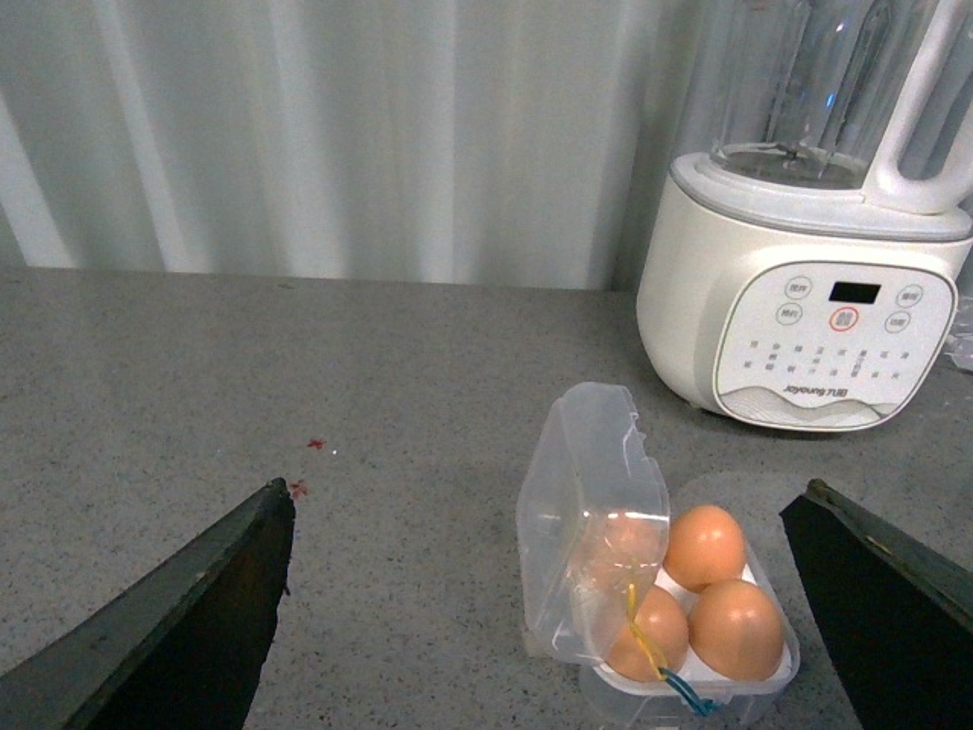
- How far is the box located at 608,692 beyond where the jaws currently end, along the gripper axis? Answer in m.
- 0.080 m
- The box located at 608,692 — how much sideways and how much up or down to line up? Answer in m.
- right 0.045 m, down 0.182 m
